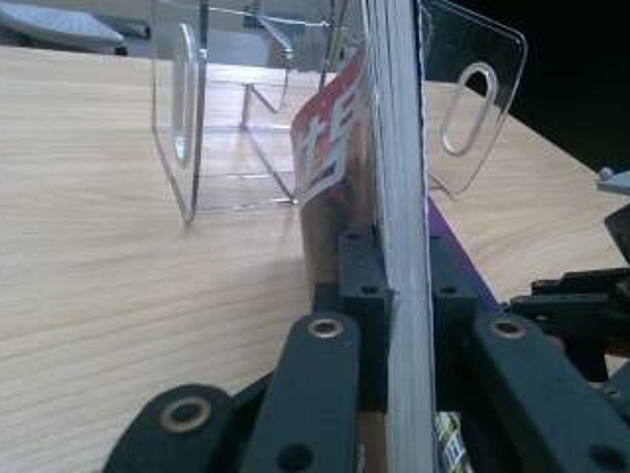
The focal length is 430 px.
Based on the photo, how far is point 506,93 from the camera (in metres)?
0.321

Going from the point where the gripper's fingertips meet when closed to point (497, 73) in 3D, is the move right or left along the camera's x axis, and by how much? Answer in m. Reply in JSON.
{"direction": "right", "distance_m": 0.122}

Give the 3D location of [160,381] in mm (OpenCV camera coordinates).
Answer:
(-69, 65, 197)

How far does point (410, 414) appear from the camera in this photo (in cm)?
7.6

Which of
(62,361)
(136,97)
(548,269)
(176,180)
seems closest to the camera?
(62,361)

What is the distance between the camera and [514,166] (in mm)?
486

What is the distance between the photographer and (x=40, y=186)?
276 millimetres

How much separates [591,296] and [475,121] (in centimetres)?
19.8

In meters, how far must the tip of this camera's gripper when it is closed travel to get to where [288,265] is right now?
0.165

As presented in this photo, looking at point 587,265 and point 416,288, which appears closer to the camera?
point 416,288

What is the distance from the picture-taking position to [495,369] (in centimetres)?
6.0

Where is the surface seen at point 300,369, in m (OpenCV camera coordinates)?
(-0.002, 0.019, 0.062)

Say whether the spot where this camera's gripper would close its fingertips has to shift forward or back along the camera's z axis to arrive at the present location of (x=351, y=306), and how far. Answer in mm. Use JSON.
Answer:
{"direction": "back", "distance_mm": 34}

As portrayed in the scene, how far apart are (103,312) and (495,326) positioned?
0.201m

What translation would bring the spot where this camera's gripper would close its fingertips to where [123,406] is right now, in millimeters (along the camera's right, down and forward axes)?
(-98, 64, 72)

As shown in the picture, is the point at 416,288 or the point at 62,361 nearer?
the point at 416,288

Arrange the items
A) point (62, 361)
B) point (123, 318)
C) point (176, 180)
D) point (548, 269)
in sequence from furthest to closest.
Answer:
point (548, 269), point (176, 180), point (123, 318), point (62, 361)

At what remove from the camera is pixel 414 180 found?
0.257 ft

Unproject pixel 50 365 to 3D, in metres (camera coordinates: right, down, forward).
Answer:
(-0.114, 0.056, 0.191)

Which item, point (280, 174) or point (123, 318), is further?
point (280, 174)

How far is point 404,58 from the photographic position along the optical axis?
77mm

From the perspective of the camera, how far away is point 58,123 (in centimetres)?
33.3

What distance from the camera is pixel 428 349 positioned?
76 millimetres

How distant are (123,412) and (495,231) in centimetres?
30.8

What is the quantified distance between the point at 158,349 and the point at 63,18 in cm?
182.6

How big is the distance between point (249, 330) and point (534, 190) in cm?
36.5

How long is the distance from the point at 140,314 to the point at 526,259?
0.290 metres
